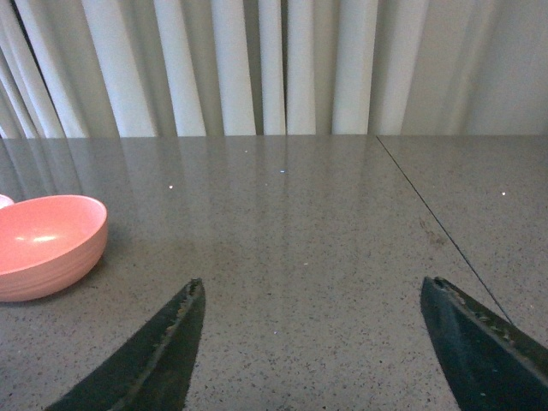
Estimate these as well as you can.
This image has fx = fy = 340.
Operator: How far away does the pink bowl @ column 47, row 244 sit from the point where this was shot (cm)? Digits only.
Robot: 37.3
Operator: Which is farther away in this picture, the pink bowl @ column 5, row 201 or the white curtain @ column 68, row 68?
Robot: white curtain
